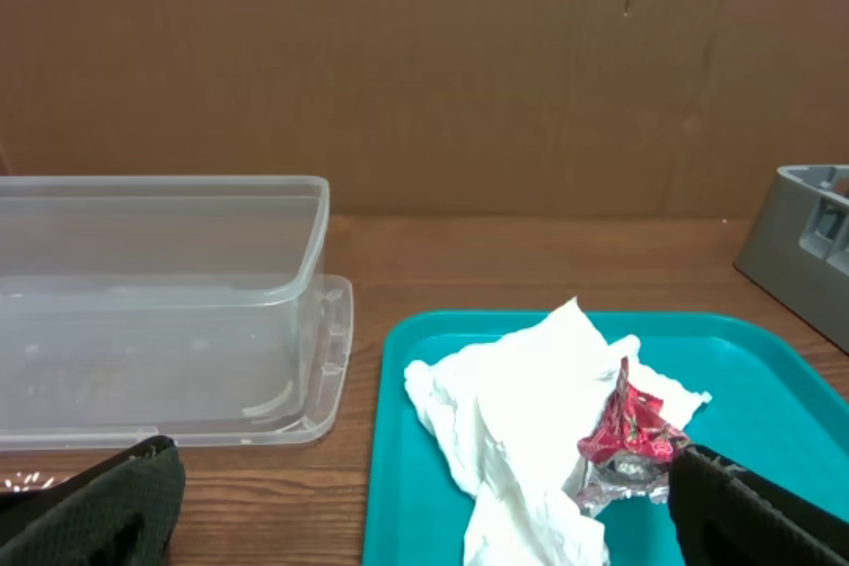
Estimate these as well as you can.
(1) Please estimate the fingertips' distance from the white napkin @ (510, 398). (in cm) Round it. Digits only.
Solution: 23
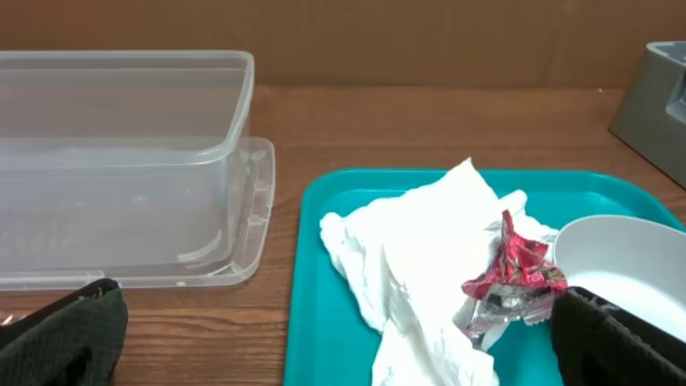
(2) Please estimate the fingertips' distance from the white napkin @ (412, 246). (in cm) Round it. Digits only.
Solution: 23
